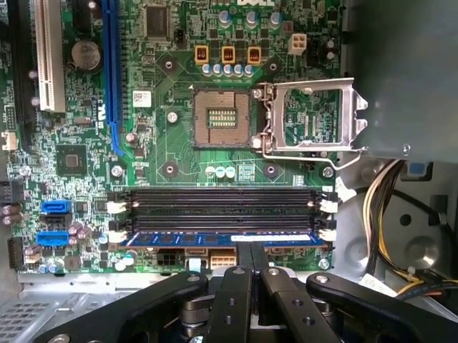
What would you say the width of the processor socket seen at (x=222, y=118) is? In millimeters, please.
Roughly 40 mm.
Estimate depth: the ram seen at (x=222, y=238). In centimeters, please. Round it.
That's 20 cm.
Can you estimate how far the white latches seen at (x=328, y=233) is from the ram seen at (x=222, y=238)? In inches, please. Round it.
It comes to 3 in.
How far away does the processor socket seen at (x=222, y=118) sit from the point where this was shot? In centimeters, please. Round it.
The processor socket seen at (x=222, y=118) sits about 21 cm away.
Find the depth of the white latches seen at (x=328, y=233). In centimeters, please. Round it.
It's roughly 20 cm from the lens.
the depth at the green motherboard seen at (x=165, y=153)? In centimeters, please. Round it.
21 cm.
